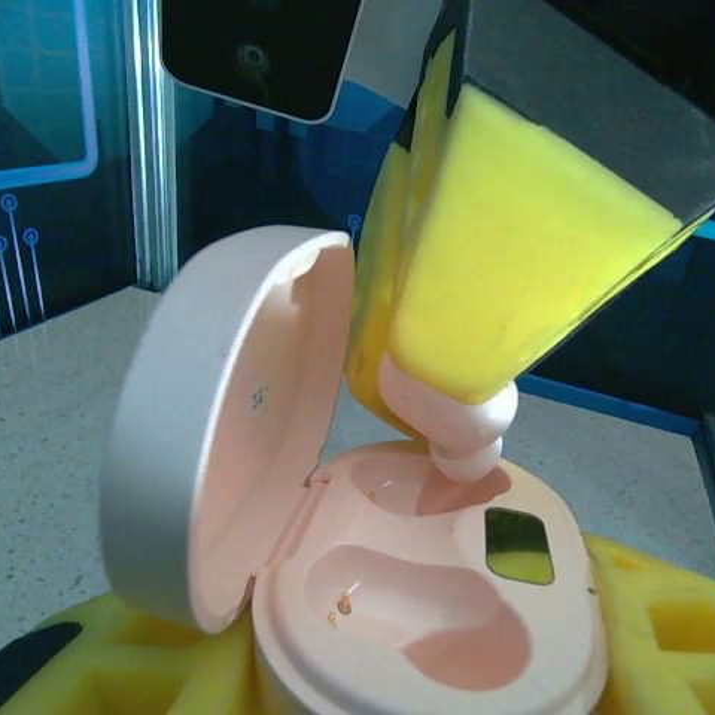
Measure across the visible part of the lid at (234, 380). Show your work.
Actual size ≈ 4.2 cm
Endpoints: (159, 614), (284, 227)
Apparent size = √((284 − 159)² + (614 − 227)²) = 407 px
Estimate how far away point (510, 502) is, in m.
0.083
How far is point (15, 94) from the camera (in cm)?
55.4
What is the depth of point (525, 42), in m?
0.083
